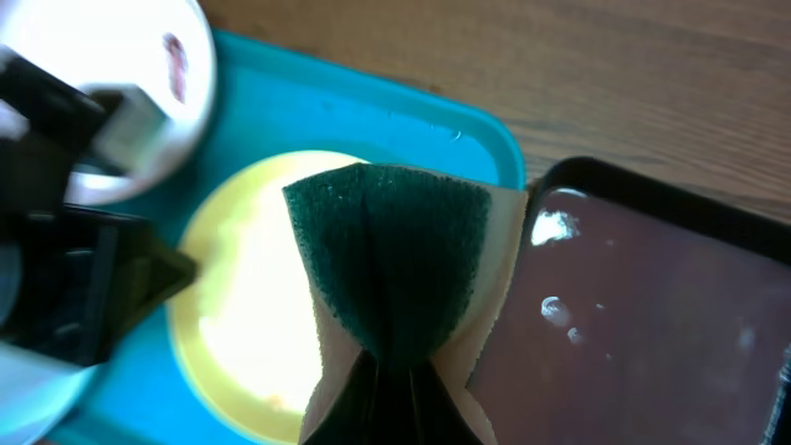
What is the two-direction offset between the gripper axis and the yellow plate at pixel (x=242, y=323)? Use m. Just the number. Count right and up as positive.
-0.101, -0.103
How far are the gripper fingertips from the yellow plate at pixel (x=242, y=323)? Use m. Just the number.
0.203
